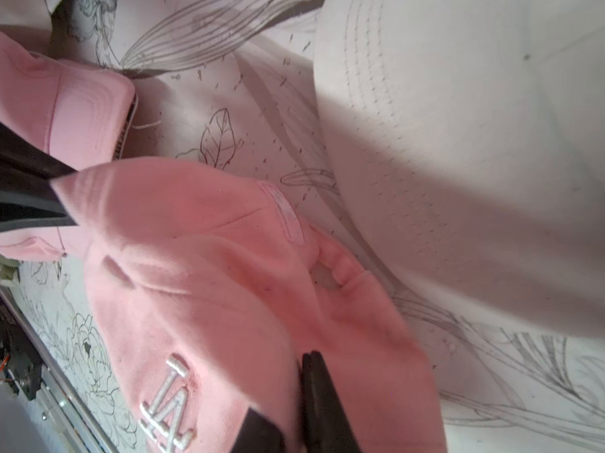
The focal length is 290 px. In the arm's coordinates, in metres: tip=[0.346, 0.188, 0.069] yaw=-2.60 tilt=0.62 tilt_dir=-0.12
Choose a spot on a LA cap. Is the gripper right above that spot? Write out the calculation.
LA cap: at (224, 288)
Where the gripper would land: (354, 302)
Error right in the image: about -0.017 m
Error up in the image: about 0.028 m
Image right, in the arm's axes = (cos(yaw), sin(yaw)) = (cos(-2.60), sin(-2.60)) = (-0.857, -0.516)
Image up, in the arm's axes = (-sin(yaw), cos(yaw)) = (0.516, -0.857)
Move = error right * image right + error up * image up = -0.017 * (-0.857, -0.516) + 0.028 * (0.516, -0.857) = (0.029, -0.015) m
New position = tip + move = (0.346, 0.188) + (0.029, -0.015) = (0.375, 0.173) m
Length of the move = sqrt(0.029^2 + (-0.015)^2) = 0.033 m
Lined up (within 0.02 m)? 0.033 >= 0.02, so no
